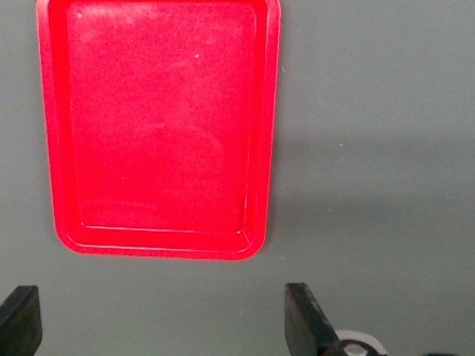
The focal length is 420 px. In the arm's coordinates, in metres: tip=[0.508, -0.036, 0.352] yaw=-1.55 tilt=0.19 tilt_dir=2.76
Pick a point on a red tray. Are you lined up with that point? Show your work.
Red tray: at (157, 116)
Spot straight below the gripper: (203, 128)
Gap right in the picture ≈ -0.055 m
Gap up in the picture ≈ 0.016 m
Picture right, in the arm's axes = (cos(yaw), sin(yaw)) = (cos(-1.55), sin(-1.55)) = (0.021, -1.000)
Picture up, in the arm's axes = (-sin(yaw), cos(yaw)) = (1.000, 0.021)
Move = gap right · picture right + gap up · picture up = -0.055 · (0.021, -1.000) + 0.016 · (1.000, 0.021) = (0.015, 0.055) m
Goal = tip + move = (0.508, -0.036) + (0.015, 0.055) = (0.523, 0.019) m
Length of the move = √(0.015² + 0.055²) = 0.057 m
Lined up (within 0.02 m)? 0.057 ≥ 0.02, so no
